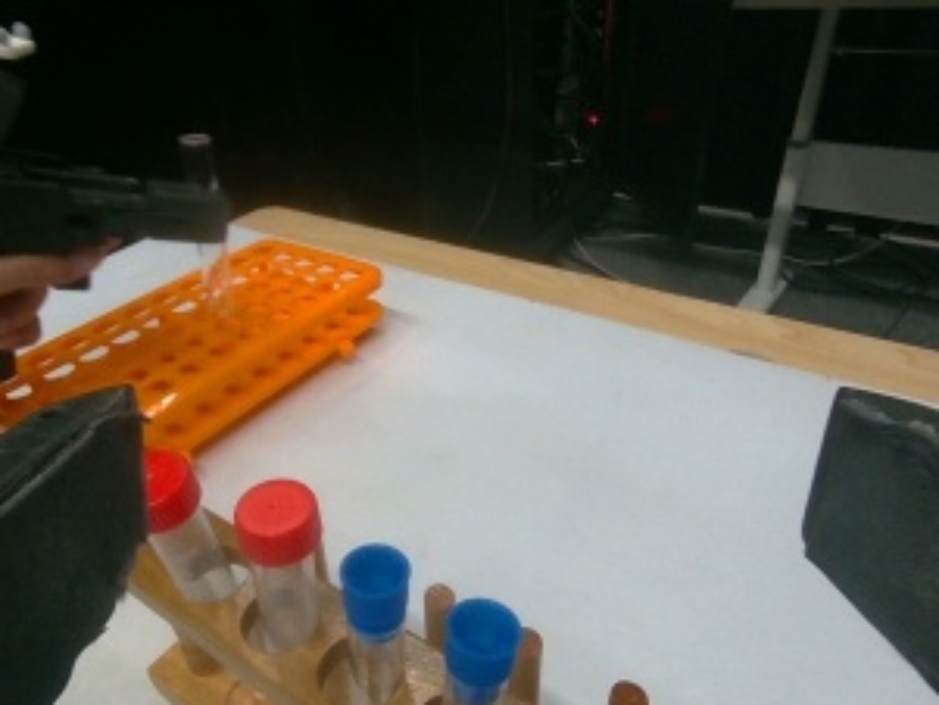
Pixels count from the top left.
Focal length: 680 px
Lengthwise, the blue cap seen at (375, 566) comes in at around 2 cm.
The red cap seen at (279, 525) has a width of 2 cm.
